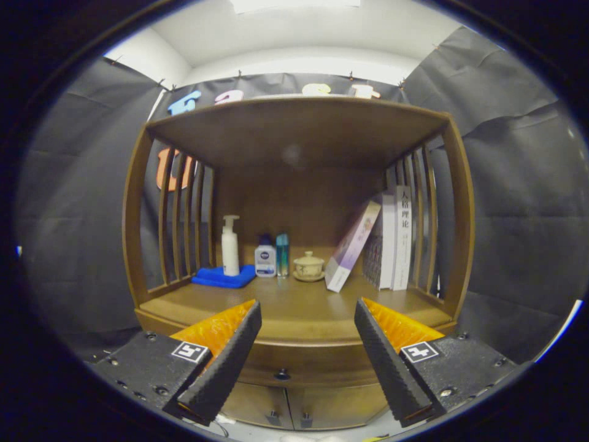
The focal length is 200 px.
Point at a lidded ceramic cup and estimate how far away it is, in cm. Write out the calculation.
Pixel: (309, 266)
Opposite edges: (294, 266), (324, 266)
Span in pixels = 324 − 294 = 30 px
Real span ≈ 7.5 cm
Distance from the camera = focal length × real span / span in pixels = 200 × 7.5 / 30 = 50.0 cm
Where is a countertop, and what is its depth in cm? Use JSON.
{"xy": [303, 310], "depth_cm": 31.7}
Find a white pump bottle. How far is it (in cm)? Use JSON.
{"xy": [229, 245], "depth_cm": 48.0}
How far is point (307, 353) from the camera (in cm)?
20.1
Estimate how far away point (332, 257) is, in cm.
51.0
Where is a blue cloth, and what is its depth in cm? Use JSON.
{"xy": [223, 277], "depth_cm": 41.8}
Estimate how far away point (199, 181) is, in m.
0.46
